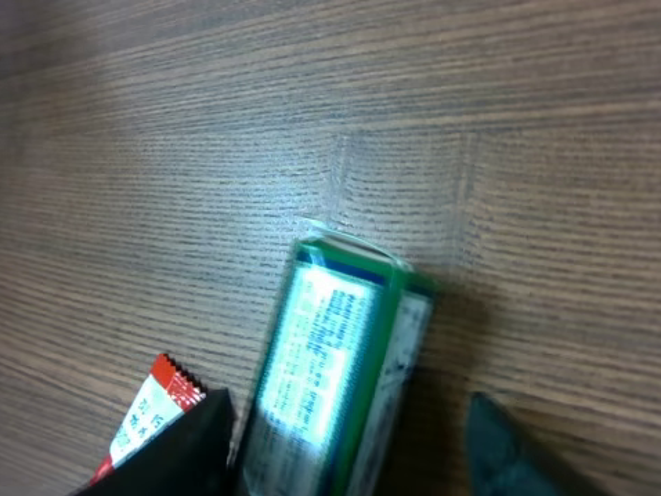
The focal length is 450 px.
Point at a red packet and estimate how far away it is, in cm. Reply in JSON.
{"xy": [169, 394], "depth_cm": 13.7}
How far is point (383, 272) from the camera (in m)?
0.084
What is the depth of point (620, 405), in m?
0.094
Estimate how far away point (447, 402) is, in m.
0.108
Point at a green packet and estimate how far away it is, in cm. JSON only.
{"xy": [354, 311], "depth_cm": 8.3}
